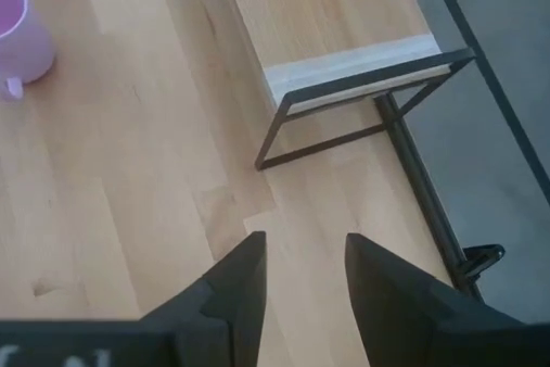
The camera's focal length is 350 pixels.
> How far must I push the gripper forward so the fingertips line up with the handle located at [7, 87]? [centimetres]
30.3 cm
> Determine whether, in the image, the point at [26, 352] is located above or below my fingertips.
below
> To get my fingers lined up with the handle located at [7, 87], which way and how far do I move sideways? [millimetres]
309 mm to the left
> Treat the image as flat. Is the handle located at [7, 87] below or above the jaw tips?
above
